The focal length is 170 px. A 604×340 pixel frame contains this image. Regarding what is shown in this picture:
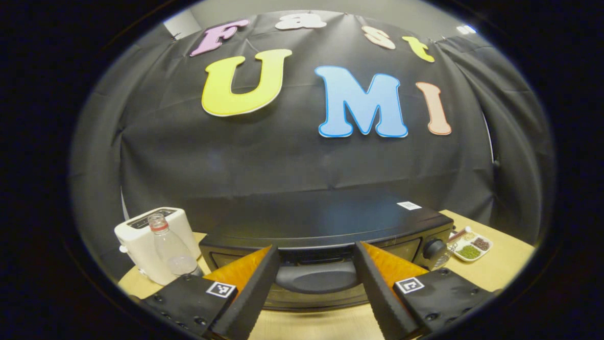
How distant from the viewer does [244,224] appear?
8.23 inches

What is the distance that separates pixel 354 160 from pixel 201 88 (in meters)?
0.64

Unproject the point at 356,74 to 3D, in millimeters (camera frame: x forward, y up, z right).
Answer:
(506, 424, 204)

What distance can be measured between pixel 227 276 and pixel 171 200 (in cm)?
59.7

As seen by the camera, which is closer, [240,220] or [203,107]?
[240,220]

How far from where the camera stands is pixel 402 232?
148 millimetres

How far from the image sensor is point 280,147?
0.49m

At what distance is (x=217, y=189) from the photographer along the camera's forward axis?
1.582 feet

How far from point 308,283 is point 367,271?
5.7 centimetres

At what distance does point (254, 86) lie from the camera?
0.49 meters

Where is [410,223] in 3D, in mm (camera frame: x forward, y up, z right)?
(165, -77, 138)

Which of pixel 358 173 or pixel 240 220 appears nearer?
pixel 240 220

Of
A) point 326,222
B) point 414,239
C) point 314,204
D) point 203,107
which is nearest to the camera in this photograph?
point 414,239

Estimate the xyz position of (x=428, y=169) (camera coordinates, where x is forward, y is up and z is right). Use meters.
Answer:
(0.525, 0.008, 0.515)

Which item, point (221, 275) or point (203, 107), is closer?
point (221, 275)

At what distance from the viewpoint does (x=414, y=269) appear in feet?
0.23

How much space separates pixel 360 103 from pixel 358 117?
0.06m

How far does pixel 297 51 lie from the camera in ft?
1.61

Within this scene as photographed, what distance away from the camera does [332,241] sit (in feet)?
0.50

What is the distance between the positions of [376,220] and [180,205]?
62.7cm

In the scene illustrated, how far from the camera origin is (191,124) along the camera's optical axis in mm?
458

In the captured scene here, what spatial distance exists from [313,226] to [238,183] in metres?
0.36

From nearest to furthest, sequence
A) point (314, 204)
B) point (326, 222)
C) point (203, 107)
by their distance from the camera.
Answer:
1. point (326, 222)
2. point (314, 204)
3. point (203, 107)
